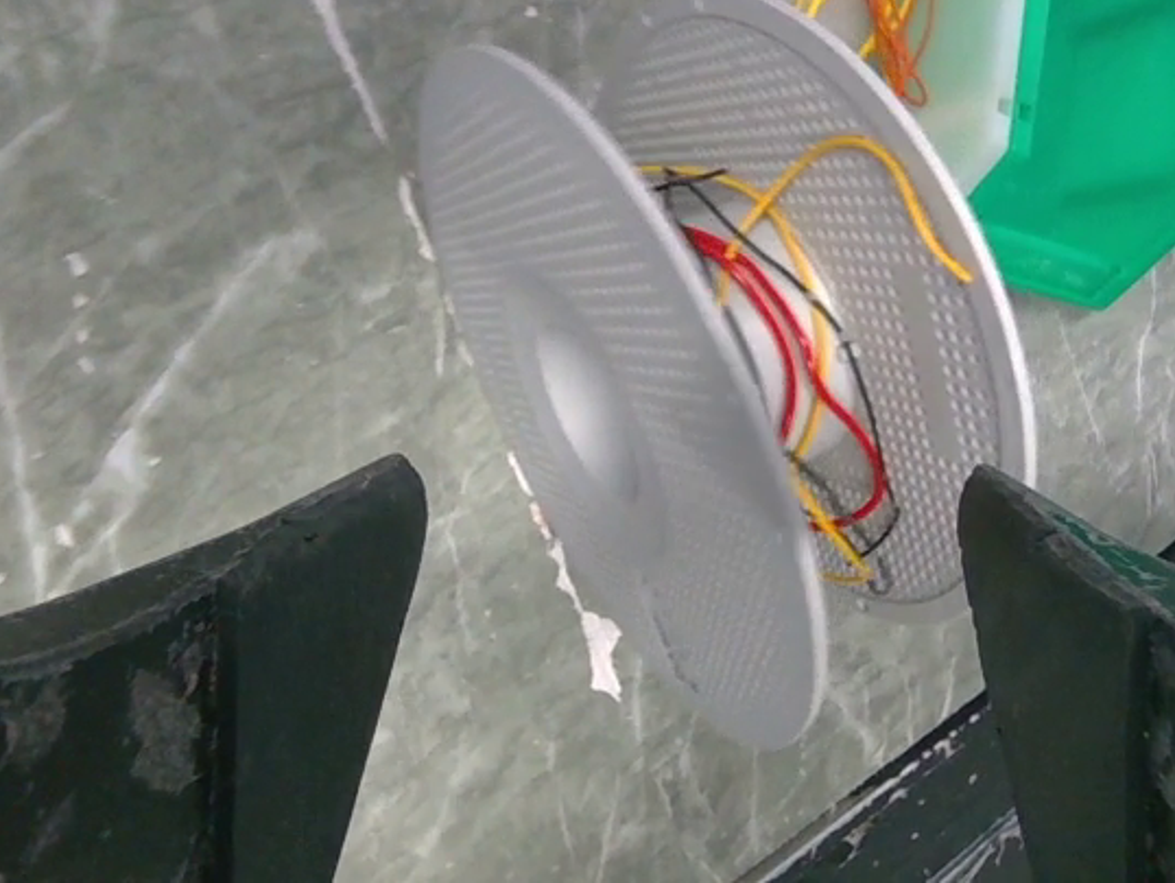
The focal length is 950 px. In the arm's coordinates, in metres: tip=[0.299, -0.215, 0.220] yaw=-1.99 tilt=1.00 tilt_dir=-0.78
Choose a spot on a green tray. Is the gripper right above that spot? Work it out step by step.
Green tray: at (1093, 193)
Spot straight below the gripper: (423, 422)
Offset right in the picture: about 0.313 m
Offset up in the picture: about 0.111 m
Picture right, in the arm's axes = (cos(yaw), sin(yaw)) = (cos(-1.99), sin(-1.99)) = (-0.407, -0.913)
Picture up, in the arm's axes = (-sin(yaw), cos(yaw)) = (0.913, -0.407)
Move = offset right * picture right + offset up * picture up = 0.313 * (-0.407, -0.913) + 0.111 * (0.913, -0.407) = (-0.026, -0.331) m
Target = tip + move = (0.299, -0.215) + (-0.026, -0.331) = (0.273, -0.546) m
Length of the move = sqrt((-0.026)^2 + (-0.331)^2) = 0.332 m
Lined up (within 0.02 m)? 0.332 >= 0.02, so no
